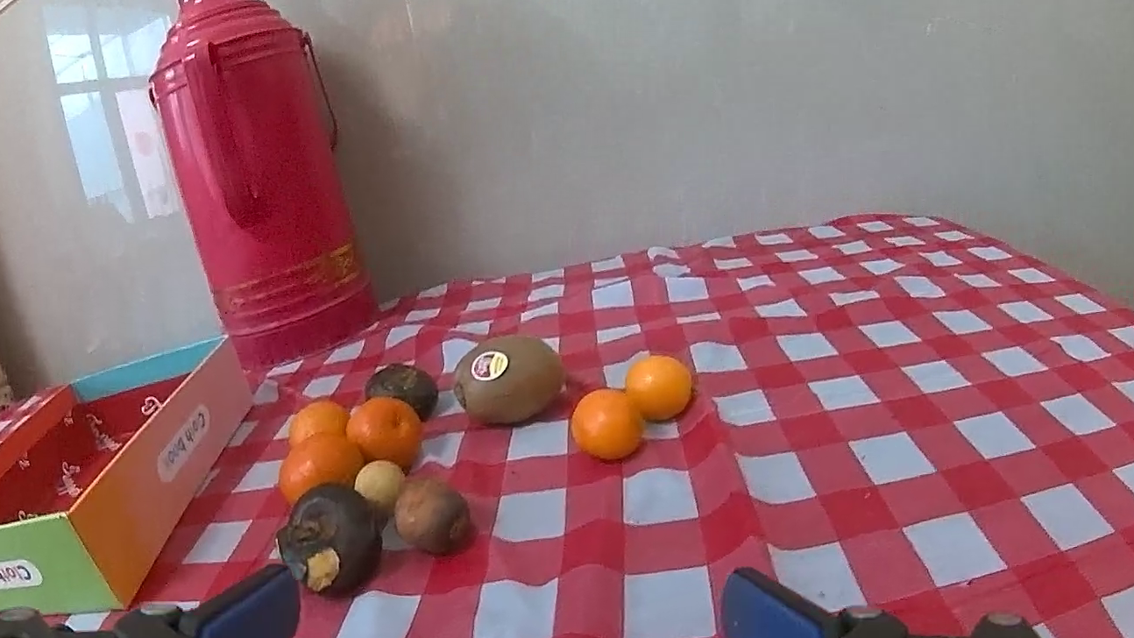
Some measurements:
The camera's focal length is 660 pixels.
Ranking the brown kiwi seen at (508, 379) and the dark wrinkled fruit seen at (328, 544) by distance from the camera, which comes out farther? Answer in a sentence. It's the brown kiwi.
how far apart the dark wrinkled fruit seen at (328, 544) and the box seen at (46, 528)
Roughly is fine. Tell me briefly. 139 millimeters
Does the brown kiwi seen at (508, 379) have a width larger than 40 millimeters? yes
